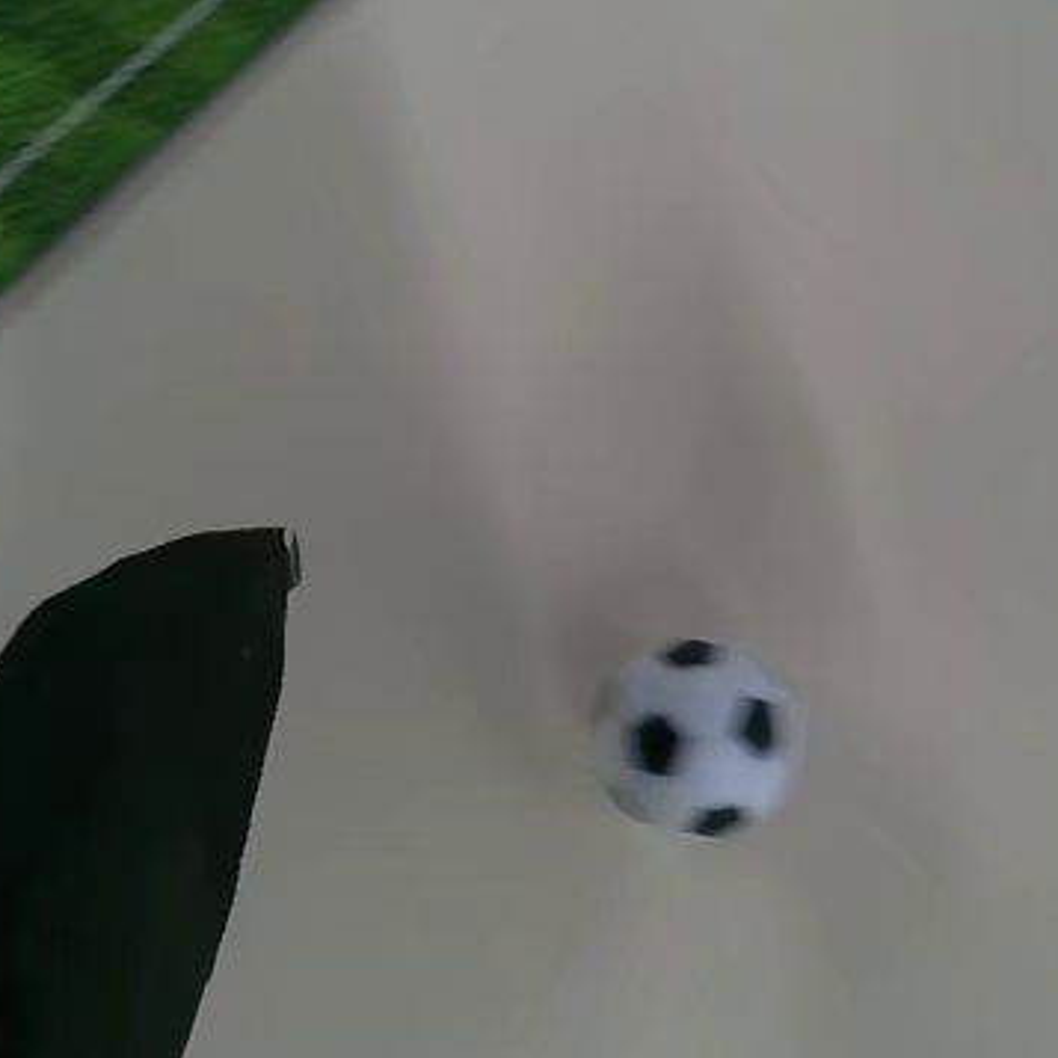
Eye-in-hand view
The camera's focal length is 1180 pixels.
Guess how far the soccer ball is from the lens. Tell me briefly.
Depth: 122mm.

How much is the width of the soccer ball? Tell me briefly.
About 22mm, judging by the image.

